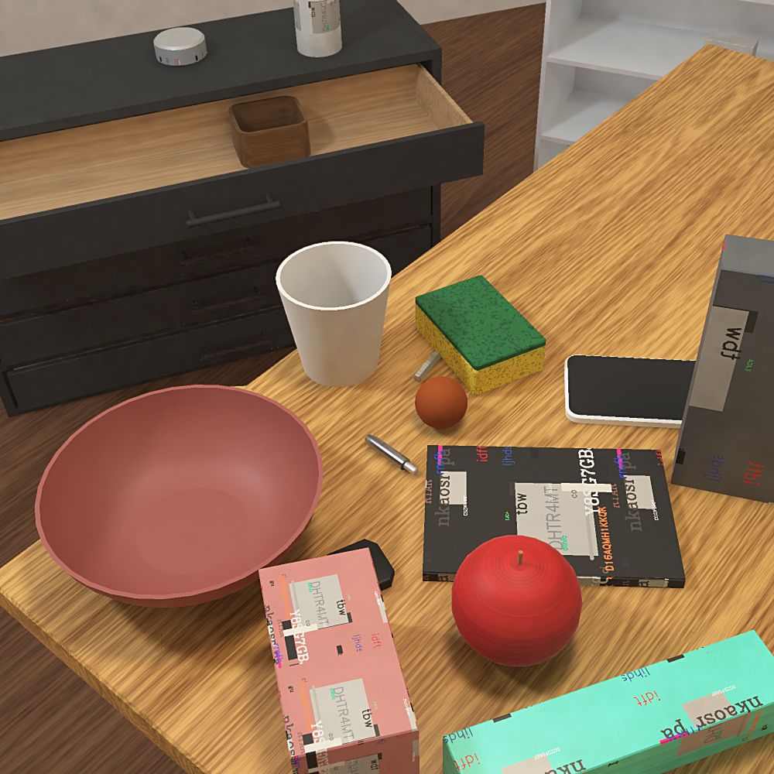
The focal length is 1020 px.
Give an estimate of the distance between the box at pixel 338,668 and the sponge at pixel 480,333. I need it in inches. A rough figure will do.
14 inches
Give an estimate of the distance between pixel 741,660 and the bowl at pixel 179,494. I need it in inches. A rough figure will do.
15 inches
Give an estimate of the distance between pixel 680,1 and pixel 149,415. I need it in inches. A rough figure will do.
61 inches
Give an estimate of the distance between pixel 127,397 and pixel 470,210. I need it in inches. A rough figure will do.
36 inches
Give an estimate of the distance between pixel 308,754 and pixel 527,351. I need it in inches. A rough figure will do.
15 inches
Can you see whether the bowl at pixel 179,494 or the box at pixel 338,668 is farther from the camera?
The bowl
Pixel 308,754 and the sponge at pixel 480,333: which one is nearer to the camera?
Pixel 308,754
